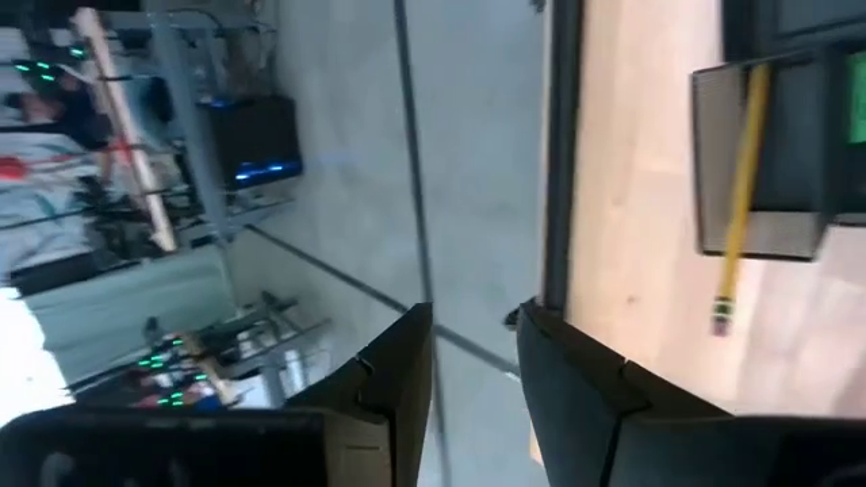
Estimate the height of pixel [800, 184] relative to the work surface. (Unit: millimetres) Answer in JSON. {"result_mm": 17}
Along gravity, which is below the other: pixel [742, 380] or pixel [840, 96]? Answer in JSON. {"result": "pixel [742, 380]"}
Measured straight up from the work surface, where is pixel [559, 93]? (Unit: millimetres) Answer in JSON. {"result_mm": 18}
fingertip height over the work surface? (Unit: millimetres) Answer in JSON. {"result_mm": 300}
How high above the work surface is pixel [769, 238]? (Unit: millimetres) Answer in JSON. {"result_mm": 89}
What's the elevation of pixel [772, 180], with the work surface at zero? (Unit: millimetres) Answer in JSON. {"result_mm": 20}
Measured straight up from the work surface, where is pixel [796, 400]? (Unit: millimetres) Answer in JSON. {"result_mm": 0}
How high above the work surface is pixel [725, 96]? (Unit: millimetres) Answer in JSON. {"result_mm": 88}
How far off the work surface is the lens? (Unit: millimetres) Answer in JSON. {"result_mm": 371}
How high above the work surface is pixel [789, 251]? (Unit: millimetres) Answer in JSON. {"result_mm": 98}
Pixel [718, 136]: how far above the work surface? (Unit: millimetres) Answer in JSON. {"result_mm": 79}
